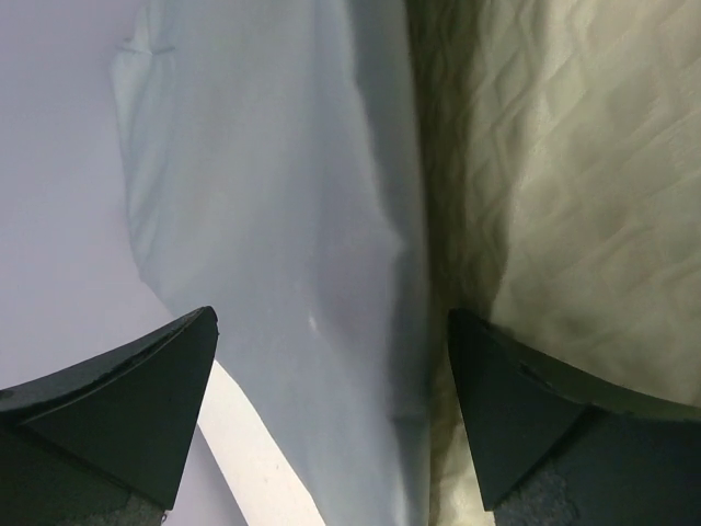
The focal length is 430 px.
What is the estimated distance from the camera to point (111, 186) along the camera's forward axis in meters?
0.50

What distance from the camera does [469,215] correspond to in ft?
0.40

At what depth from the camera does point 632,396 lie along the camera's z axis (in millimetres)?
76

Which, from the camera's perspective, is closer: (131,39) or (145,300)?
(131,39)

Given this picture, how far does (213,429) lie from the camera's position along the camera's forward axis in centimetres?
60.7

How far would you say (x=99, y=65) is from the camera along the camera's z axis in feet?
1.42

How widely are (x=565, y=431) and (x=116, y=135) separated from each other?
528 mm

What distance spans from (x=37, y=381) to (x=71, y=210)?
48.4cm

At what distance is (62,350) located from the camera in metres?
0.57

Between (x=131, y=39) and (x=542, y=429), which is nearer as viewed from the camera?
(x=542, y=429)

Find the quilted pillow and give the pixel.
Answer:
[570,197]

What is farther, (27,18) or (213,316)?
(27,18)

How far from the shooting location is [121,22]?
0.42m

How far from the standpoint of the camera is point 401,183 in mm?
123

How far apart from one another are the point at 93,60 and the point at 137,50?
1.71 inches

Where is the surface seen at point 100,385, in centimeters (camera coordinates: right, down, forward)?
(-4.8, 2.3, 8.2)

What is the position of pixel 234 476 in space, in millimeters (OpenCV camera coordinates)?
(-148, 271, 558)

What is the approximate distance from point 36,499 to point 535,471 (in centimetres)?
8.6
